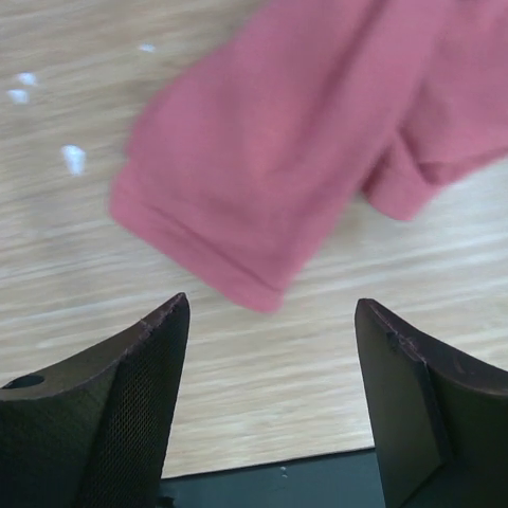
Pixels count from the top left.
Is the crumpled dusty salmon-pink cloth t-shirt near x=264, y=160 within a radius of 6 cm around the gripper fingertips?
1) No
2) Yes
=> 1
